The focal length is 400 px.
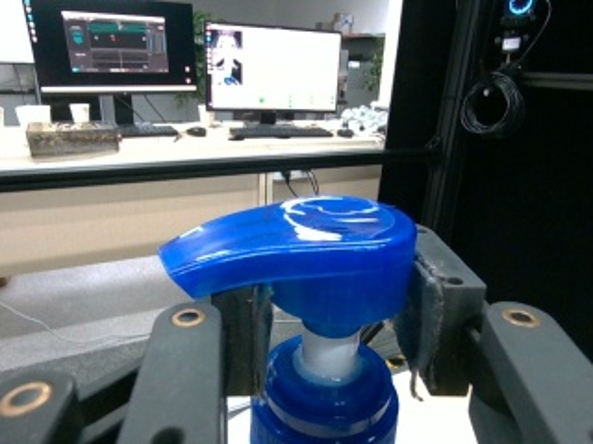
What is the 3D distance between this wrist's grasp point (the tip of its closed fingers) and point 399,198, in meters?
1.33

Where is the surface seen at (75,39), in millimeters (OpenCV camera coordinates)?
(-838, -691, 1500)

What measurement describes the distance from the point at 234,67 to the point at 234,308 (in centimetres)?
174.5

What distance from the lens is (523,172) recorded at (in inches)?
45.67

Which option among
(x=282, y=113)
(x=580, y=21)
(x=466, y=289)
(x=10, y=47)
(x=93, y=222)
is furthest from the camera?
(x=10, y=47)

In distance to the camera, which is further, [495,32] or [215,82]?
[215,82]

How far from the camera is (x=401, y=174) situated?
1.36 m

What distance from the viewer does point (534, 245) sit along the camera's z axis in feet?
3.83

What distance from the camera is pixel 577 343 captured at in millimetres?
1102

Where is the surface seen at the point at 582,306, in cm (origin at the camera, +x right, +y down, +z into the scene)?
(77.0, 22.7, 107.4)

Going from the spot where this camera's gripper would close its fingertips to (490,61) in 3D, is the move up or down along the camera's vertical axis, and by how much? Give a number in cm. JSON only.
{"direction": "up", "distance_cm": 46.6}

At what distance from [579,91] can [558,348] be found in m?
1.21

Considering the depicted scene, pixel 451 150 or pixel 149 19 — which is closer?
pixel 451 150

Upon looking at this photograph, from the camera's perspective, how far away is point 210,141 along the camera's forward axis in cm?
153.7

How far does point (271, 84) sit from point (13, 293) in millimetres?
1541

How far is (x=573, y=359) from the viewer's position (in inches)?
2.37

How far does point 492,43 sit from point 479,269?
705mm

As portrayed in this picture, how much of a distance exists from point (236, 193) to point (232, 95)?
0.46m

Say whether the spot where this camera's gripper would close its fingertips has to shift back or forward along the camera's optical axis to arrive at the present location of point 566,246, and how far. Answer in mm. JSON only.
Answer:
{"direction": "forward", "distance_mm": 976}

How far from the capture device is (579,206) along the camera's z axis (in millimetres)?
1045

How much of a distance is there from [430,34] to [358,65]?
14.003ft

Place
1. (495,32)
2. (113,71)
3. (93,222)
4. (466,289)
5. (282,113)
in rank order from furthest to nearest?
(282,113) → (113,71) → (93,222) → (495,32) → (466,289)

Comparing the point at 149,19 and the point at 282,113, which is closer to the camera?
the point at 149,19

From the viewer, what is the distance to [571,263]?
1.08 metres

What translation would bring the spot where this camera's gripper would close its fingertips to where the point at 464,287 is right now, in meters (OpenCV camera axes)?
(0.022, 0.006, -0.035)

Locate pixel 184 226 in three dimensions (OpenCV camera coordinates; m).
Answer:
(-0.438, 0.018, 1.566)

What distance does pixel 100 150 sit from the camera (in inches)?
52.61
